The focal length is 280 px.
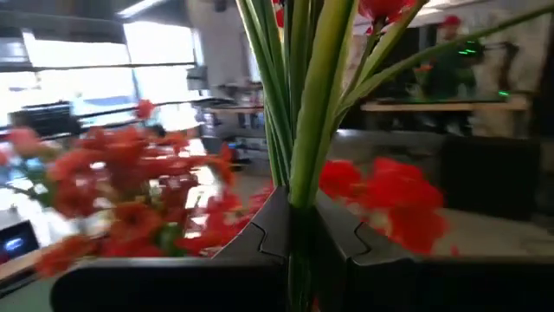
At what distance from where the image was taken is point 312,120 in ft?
0.282

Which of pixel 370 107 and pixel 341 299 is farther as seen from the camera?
pixel 370 107

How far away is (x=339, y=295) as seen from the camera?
6.4 cm

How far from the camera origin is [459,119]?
256.4 centimetres

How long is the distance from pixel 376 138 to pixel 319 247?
9.711ft

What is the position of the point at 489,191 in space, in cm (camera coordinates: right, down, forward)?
(160.3, 29.0, 208.3)

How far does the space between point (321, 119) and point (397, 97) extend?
124.81 inches

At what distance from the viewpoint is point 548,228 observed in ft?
6.239

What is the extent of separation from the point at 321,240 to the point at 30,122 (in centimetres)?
420.0

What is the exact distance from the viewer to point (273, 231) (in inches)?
2.73

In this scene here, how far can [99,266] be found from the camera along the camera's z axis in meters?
0.034

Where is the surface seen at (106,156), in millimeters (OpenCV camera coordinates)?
(-154, 3, 256)

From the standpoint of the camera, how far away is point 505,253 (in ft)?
5.619

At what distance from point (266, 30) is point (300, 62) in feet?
0.060

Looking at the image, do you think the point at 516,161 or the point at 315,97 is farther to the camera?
the point at 516,161

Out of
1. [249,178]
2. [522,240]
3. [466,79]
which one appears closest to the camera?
[522,240]

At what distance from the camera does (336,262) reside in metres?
0.065

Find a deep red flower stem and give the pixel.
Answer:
[305,103]
